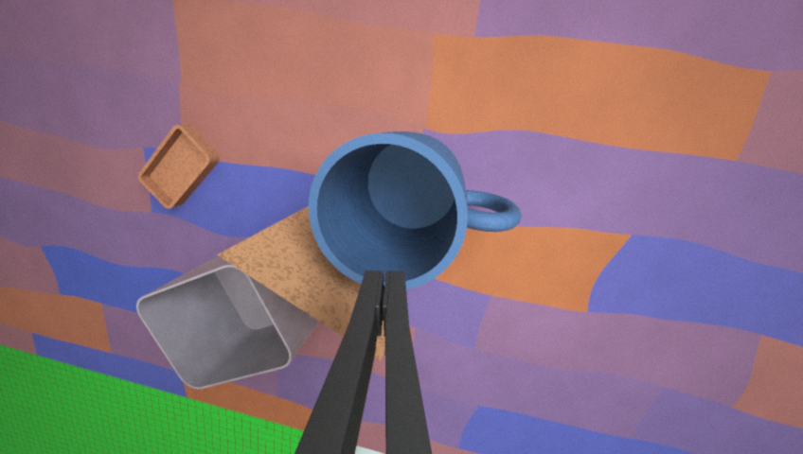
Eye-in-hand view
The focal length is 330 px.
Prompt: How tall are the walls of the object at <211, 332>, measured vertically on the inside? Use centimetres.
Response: 7

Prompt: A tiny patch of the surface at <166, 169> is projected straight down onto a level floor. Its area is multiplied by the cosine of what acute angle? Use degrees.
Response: 0

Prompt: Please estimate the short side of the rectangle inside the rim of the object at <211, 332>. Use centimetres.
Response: 8

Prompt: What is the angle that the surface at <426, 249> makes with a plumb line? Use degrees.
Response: 1

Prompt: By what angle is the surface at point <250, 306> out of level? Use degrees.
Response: 0

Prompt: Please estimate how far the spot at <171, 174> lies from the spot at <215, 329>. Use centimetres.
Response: 13

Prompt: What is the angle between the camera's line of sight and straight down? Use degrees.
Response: 20

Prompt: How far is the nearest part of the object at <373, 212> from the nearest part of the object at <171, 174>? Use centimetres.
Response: 12

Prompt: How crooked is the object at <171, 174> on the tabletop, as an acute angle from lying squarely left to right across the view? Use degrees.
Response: 41

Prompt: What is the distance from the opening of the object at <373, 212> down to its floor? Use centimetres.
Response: 9

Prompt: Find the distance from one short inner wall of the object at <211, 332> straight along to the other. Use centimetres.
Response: 10

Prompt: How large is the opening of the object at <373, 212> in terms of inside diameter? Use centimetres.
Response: 7

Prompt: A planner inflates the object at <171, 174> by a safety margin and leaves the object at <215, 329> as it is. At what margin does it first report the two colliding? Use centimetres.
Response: 5

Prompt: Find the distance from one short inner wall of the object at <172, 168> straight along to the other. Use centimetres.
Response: 6

